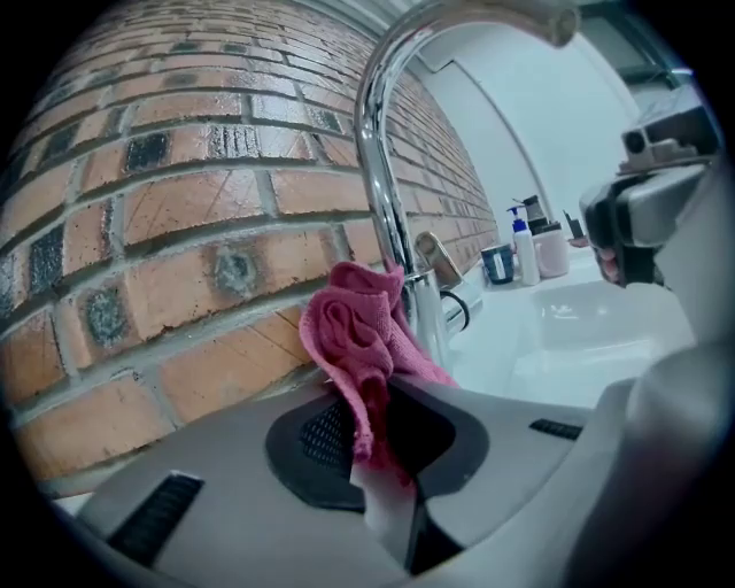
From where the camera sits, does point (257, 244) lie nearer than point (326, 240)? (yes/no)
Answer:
Yes
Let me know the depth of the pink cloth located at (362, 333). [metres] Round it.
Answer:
The distance between the lens and the pink cloth located at (362, 333) is 0.10 m.
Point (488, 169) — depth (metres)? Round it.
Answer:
From the viewpoint of this photo, point (488, 169) is 0.98 m away.
